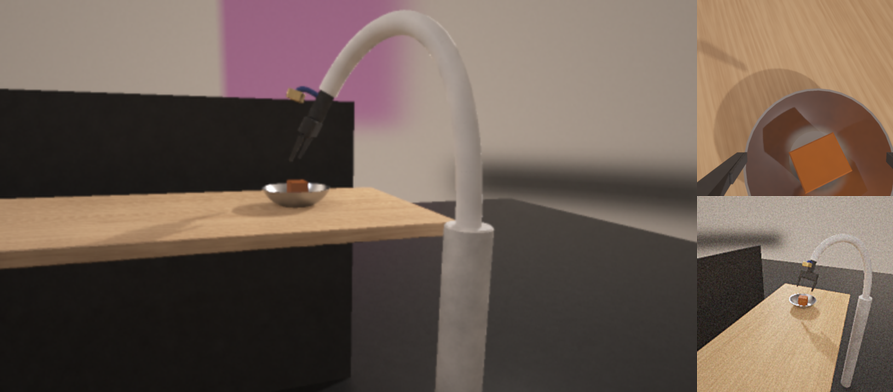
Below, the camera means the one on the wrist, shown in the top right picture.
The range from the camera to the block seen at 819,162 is 18.8 cm.
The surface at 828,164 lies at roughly 18.7 cm from the camera.
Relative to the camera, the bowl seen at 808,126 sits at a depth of 25.9 cm.
